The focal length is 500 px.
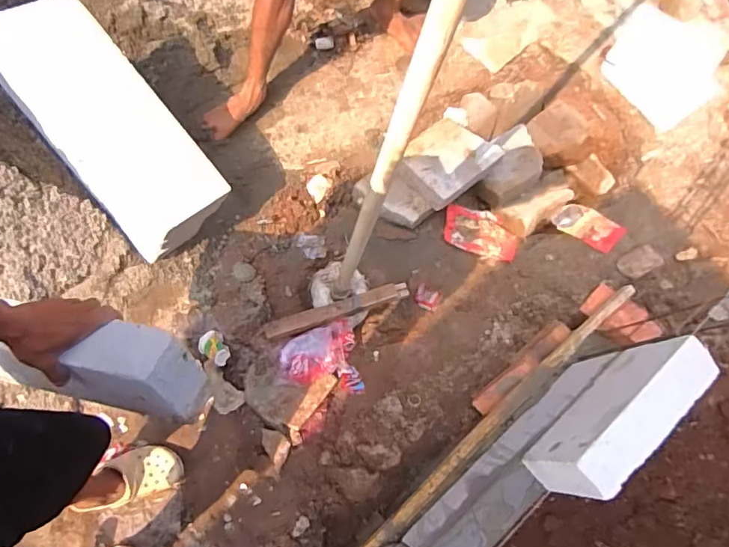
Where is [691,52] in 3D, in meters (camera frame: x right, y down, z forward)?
(1.018, -0.700, 1.678)

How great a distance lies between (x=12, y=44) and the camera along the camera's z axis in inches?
42.50

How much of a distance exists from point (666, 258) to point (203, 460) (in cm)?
138.5

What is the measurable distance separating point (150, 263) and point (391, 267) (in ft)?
2.13

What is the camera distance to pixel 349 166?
151.4cm

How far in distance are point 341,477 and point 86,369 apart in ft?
2.48

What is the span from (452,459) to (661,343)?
502 mm

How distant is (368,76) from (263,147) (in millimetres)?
415

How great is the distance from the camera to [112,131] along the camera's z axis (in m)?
1.15

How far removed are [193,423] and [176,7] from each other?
45.87 inches

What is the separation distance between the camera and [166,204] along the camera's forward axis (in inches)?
46.43

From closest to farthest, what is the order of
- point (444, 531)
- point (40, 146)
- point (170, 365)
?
point (170, 365) → point (444, 531) → point (40, 146)

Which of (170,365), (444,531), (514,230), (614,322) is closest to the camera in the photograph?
(170,365)

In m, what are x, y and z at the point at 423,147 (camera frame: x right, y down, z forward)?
(0.157, -0.351, 1.412)

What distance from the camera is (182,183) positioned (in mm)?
1185

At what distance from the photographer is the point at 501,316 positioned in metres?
1.41

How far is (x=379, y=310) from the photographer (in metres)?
1.38

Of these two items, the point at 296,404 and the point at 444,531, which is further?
the point at 296,404

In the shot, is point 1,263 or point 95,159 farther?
point 95,159

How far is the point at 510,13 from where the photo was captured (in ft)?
5.67

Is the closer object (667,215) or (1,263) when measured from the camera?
(1,263)

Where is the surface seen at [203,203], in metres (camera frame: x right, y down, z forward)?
(-0.396, -0.170, 1.184)

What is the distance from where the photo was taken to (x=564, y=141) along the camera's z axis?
1.66 metres
